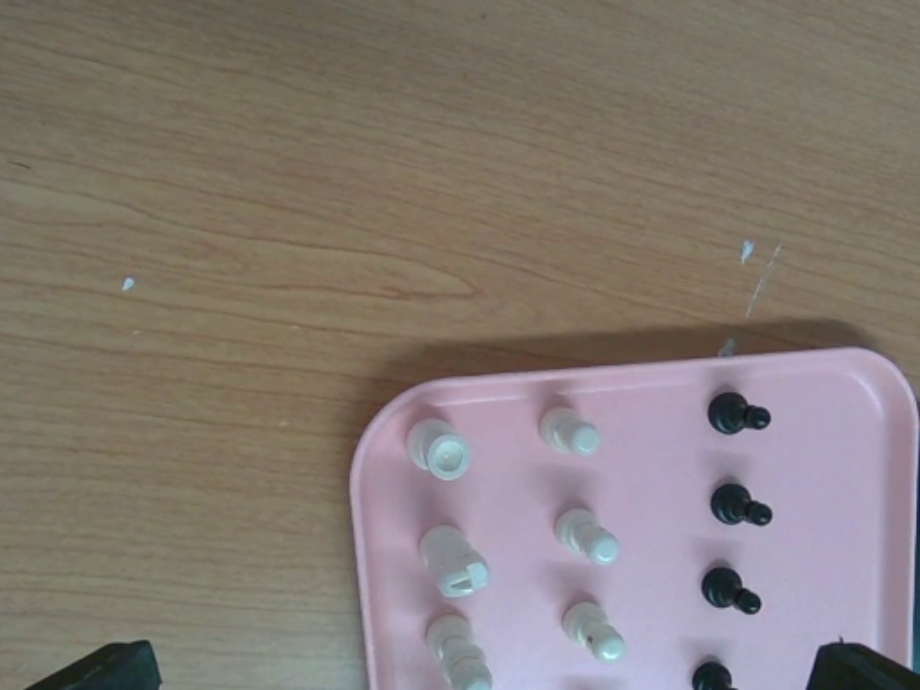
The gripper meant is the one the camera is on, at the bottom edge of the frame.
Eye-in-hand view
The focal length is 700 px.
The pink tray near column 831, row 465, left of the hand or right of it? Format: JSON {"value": "right"}
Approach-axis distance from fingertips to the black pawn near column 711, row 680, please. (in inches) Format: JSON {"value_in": 5.3}
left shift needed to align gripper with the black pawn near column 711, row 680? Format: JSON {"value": false}
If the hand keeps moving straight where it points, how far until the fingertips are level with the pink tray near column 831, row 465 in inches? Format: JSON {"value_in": 6.9}
